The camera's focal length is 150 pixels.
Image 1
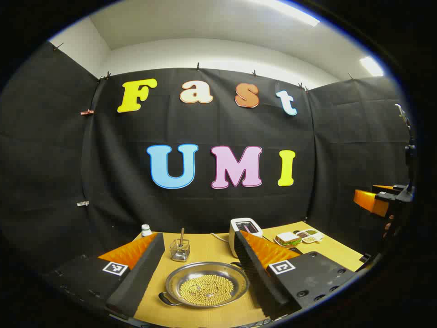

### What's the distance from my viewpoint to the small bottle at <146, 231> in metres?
0.549

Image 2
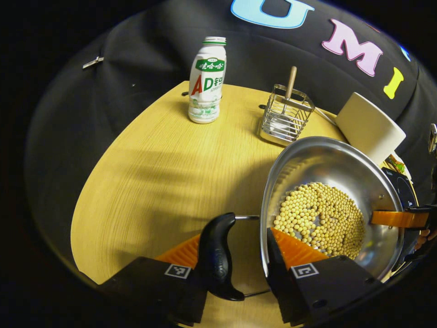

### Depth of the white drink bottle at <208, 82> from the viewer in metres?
0.205

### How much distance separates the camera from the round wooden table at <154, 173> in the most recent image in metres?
0.194

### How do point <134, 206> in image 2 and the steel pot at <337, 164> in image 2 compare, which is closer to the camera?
point <134, 206> in image 2

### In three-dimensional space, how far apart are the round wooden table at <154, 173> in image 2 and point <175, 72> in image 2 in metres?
0.513

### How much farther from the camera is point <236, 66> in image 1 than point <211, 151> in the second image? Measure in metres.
0.783

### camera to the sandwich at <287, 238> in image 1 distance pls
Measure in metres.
0.633

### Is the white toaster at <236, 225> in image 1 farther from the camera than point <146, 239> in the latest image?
Yes

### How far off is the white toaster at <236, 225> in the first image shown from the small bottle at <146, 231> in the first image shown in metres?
0.446

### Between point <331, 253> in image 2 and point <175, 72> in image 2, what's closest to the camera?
point <331, 253> in image 2

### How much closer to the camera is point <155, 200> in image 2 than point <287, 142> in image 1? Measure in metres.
0.892

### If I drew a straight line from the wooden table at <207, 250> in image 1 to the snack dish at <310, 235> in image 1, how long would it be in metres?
0.618

